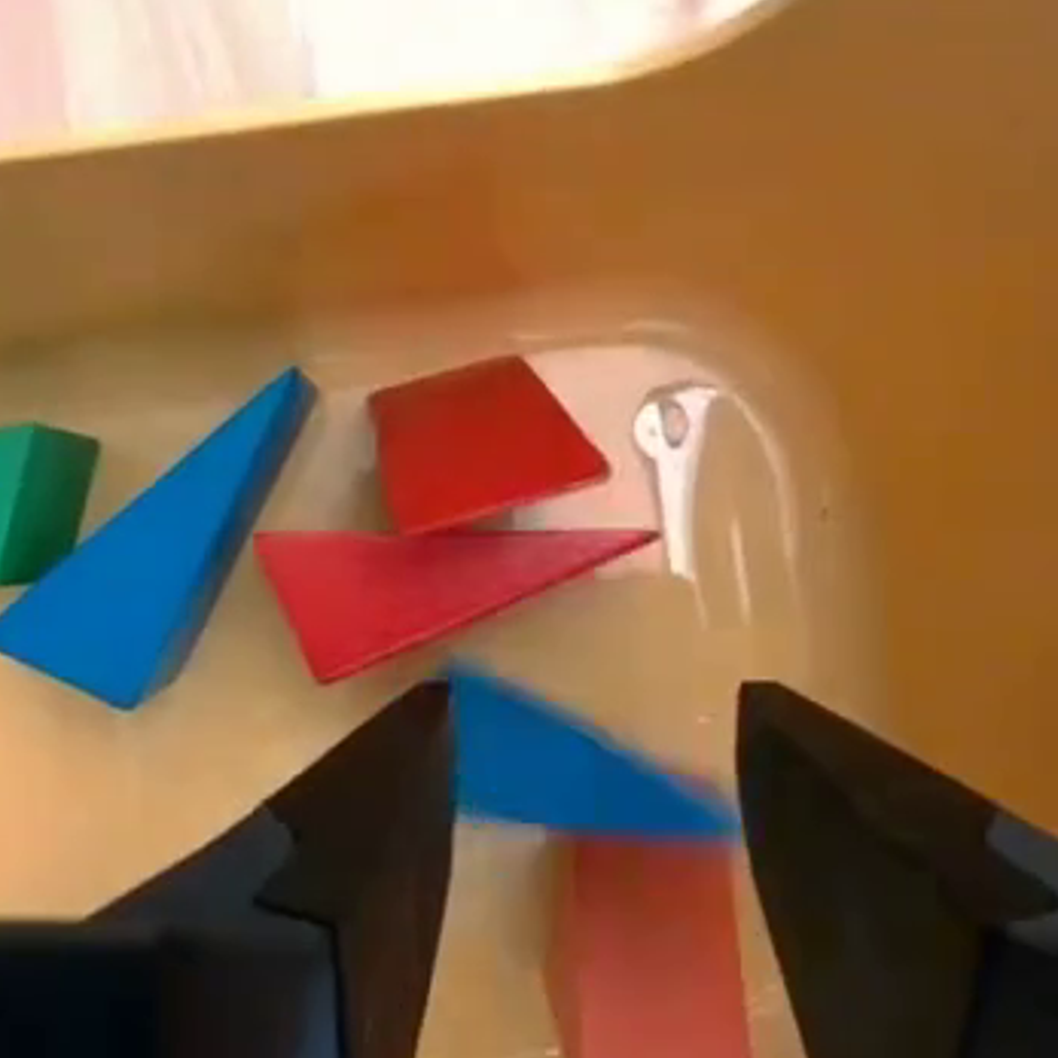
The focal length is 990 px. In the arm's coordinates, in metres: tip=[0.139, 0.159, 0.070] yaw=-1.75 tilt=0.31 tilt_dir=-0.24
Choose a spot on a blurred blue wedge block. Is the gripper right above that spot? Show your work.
Blurred blue wedge block: pixel (571, 769)
Going straight down, the gripper lands at: (553, 625)
Offset right in the picture ~ 0.001 m
Offset up in the picture ~ -0.018 m
Picture right, in the arm's axes = (cos(yaw), sin(yaw)) = (cos(-1.75), sin(-1.75)) = (-0.178, -0.984)
Picture up, in the arm's axes = (-sin(yaw), cos(yaw)) = (0.984, -0.178)
Move = offset right * picture right + offset up * picture up = 0.001 * (-0.178, -0.984) + (-0.018) * (0.984, -0.178) = (-0.018, 0.002) m
Target = tip + move = (0.139, 0.159) + (-0.018, 0.002) = (0.121, 0.161) m
Length of the move = sqrt((-0.018)**2 + 0.002**2) = 0.018 m
Lined up (within 0.02 m)? 0.018 < 0.02, so yes
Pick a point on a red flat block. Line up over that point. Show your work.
Red flat block: pixel (650, 940)
Going straight down, the gripper lands at: (553, 625)
Offset right in the picture ~ 0.013 m
Offset up in the picture ~ -0.045 m
Picture right, in the arm's axes = (cos(yaw), sin(yaw)) = (cos(-1.75), sin(-1.75)) = (-0.178, -0.984)
Picture up, in the arm's axes = (-sin(yaw), cos(yaw)) = (0.984, -0.178)
Move = offset right * picture right + offset up * picture up = 0.013 * (-0.178, -0.984) + (-0.045) * (0.984, -0.178) = (-0.047, -0.005) m
Target = tip + move = (0.139, 0.159) + (-0.047, -0.005) = (0.092, 0.154) m
Length of the move = sqrt((-0.047)**2 + (-0.005)**2) = 0.047 m
Lined up already (within 0.02 m)? 0.047 >= 0.02, so no
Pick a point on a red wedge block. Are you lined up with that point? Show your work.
Red wedge block: pixel (434, 580)
Going straight down, the gripper lands at: (553, 625)
Offset right in the picture ~ -0.020 m
Offset up in the picture ~ 0.013 m
Picture right, in the arm's axes = (cos(yaw), sin(yaw)) = (cos(-1.75), sin(-1.75)) = (-0.178, -0.984)
Picture up, in the arm's axes = (-sin(yaw), cos(yaw)) = (0.984, -0.178)
Move = offset right * picture right + offset up * picture up = -0.020 * (-0.178, -0.984) + 0.013 * (0.984, -0.178) = (0.016, 0.017) m
Target = tip + move = (0.139, 0.159) + (0.016, 0.017) = (0.155, 0.176) m
Length of the move = sqrt(0.016**2 + 0.017**2) = 0.023 m
Lined up (within 0.02 m)? 0.023 >= 0.02, so no
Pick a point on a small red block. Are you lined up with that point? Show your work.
Small red block: pixel (483, 437)
Going straight down, the gripper lands at: (553, 625)
Offset right in the picture ~ -0.012 m
Offset up in the picture ~ 0.033 m
Picture right, in the arm's axes = (cos(yaw), sin(yaw)) = (cos(-1.75), sin(-1.75)) = (-0.178, -0.984)
Picture up, in the arm's axes = (-sin(yaw), cos(yaw)) = (0.984, -0.178)
Move = offset right * picture right + offset up * picture up = -0.012 * (-0.178, -0.984) + 0.033 * (0.984, -0.178) = (0.035, 0.006) m
Target = tip + move = (0.139, 0.159) + (0.035, 0.006) = (0.174, 0.165) m
Length of the move = sqrt(0.035**2 + 0.006**2) = 0.036 m
Lined up (within 0.02 m)? 0.036 >= 0.02, so no
